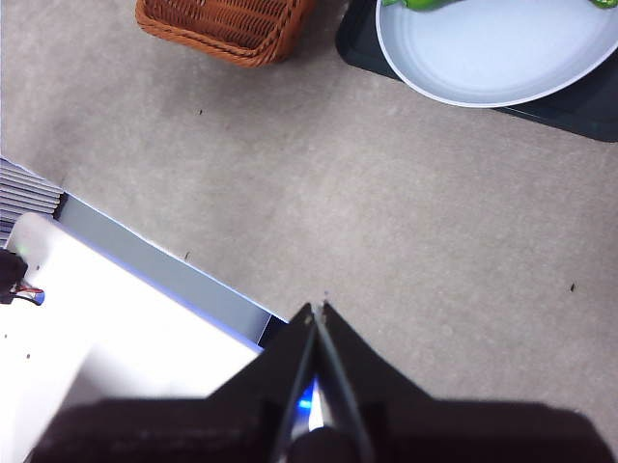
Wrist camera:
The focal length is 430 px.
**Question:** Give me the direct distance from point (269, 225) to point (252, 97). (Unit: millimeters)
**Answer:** 141

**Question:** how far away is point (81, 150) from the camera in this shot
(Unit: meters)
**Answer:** 0.551

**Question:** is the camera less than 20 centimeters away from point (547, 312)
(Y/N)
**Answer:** N

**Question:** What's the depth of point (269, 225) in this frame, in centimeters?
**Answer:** 42.5

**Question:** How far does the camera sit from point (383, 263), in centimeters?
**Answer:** 37.4

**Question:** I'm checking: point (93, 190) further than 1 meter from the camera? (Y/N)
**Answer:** N

